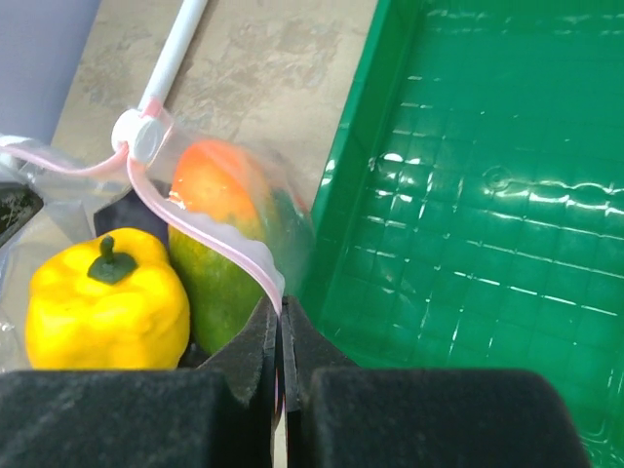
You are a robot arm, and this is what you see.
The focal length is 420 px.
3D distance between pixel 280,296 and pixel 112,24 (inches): 24.0
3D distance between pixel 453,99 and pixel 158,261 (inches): 11.8
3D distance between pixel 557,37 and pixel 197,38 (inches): 15.0
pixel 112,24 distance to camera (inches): 22.8
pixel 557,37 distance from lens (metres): 0.361
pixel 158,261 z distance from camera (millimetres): 192
